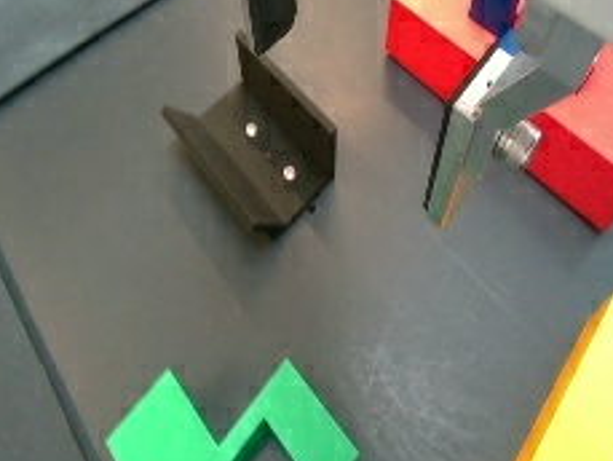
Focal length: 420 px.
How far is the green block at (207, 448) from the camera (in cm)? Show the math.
True size ≈ 14.0 cm
Endpoints: (111, 448), (354, 448)
Size in pixels = 354 − 111 = 243 px
Distance = focal length × true size ÷ size in pixels = 420 × 14.0 ÷ 243 = 24.2 cm
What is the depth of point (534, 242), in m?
0.331
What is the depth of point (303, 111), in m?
0.333
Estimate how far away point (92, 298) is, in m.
0.310
